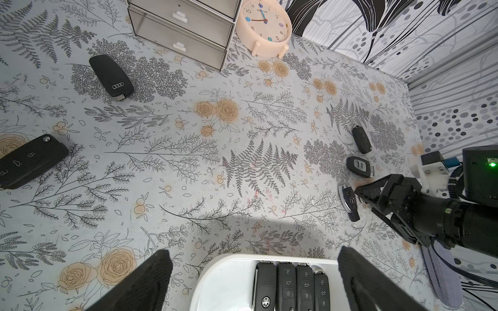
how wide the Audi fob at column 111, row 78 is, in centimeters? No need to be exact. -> Around 3 cm across.
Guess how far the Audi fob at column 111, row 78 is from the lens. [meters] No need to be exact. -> 0.25 m from the camera.
